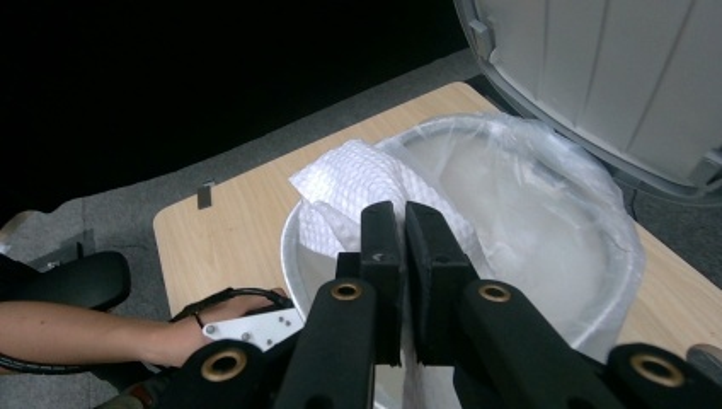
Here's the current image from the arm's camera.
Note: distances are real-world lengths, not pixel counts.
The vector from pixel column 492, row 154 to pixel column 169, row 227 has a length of 19.2 inches.
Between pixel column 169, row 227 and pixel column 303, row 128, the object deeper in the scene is pixel column 303, row 128.
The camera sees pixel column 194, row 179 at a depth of 55.6 inches.
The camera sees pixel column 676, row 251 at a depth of 45.5 inches.
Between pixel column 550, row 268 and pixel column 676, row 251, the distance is 48.0 inches.
